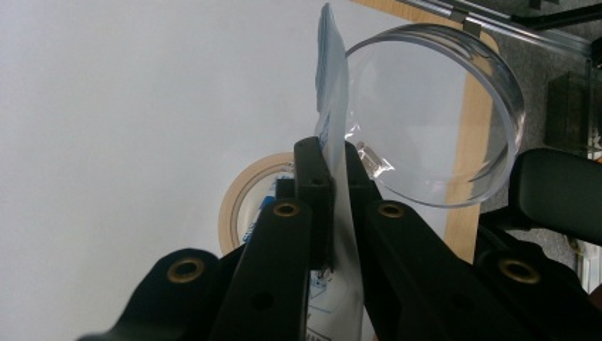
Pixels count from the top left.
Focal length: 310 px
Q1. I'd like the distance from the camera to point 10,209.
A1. 229 mm

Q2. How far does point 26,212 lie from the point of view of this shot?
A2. 230 mm

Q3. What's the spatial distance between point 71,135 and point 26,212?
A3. 65 mm

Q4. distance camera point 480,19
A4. 1117 mm

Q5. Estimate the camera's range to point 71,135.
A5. 245 mm

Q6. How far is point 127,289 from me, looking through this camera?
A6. 230 mm

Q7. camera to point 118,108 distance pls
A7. 255 mm

